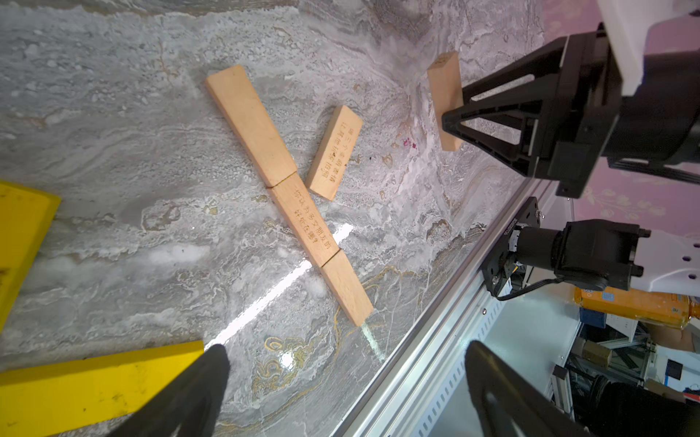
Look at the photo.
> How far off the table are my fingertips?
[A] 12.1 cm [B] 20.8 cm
A
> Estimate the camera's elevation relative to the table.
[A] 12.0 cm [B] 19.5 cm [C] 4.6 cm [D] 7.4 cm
B
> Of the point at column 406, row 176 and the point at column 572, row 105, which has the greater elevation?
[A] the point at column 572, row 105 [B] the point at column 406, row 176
A
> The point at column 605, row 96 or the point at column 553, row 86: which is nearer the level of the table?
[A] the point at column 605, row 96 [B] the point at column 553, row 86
B
